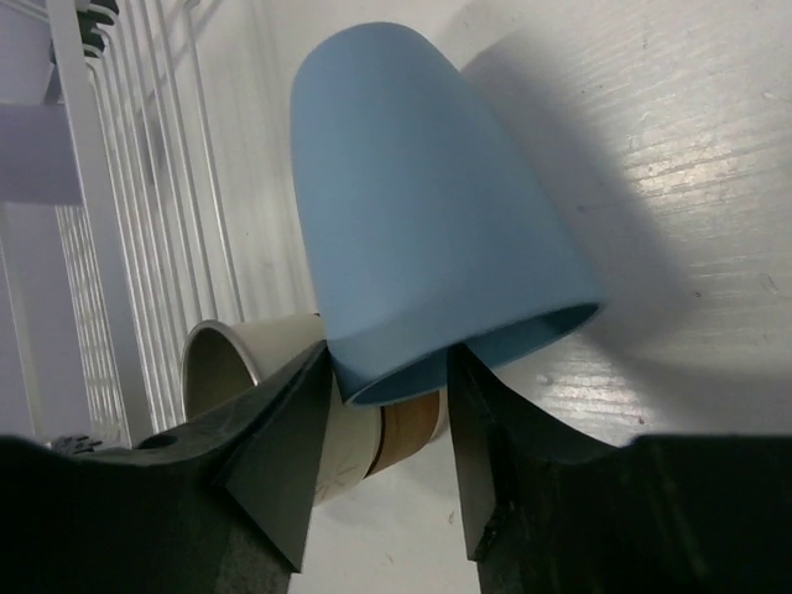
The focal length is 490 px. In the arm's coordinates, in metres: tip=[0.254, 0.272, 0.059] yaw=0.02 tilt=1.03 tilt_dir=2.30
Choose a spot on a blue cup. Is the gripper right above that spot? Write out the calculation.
Blue cup: pixel (438, 244)
Going straight down, the gripper lands at: (490, 329)
Error right in the image ≈ 0.030 m, ignoring height (the point only appears left of the landing spot because of the viewpoint)
Error up in the image ≈ 0.035 m
Image right, in the arm's axes = (cos(yaw), sin(yaw)) = (cos(0.02), sin(0.02)) = (1.000, 0.020)
Image up, in the arm's axes = (-sin(yaw), cos(yaw)) = (-0.020, 1.000)
Move = error right × image right + error up × image up = 0.030 × (1.000, 0.020) + 0.035 × (-0.020, 1.000) = (0.029, 0.036) m
Goal = tip + move = (0.254, 0.272) + (0.029, 0.036) = (0.283, 0.308) m
Length of the move = √(0.029² + 0.036²) = 0.046 m
Lined up (within 0.02 m)? 0.046 ≥ 0.02, so no
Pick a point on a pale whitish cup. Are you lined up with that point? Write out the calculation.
Pale whitish cup: pixel (227, 359)
Going straight down, the gripper lands at: (490, 329)
Error right in the image ≈ -0.079 m
Error up in the image ≈ -0.015 m
Image right, in the arm's axes = (cos(yaw), sin(yaw)) = (cos(0.02), sin(0.02)) = (1.000, 0.020)
Image up, in the arm's axes = (-sin(yaw), cos(yaw)) = (-0.020, 1.000)
Move = error right × image right + error up × image up = -0.079 × (1.000, 0.020) + (-0.015) × (-0.020, 1.000) = (-0.079, -0.017) m
Goal = tip + move = (0.254, 0.272) + (-0.079, -0.017) = (0.175, 0.255) m
Length of the move = √((-0.079)² + (-0.017)²) = 0.081 m
Lined up (within 0.02 m)? 0.081 ≥ 0.02, so no
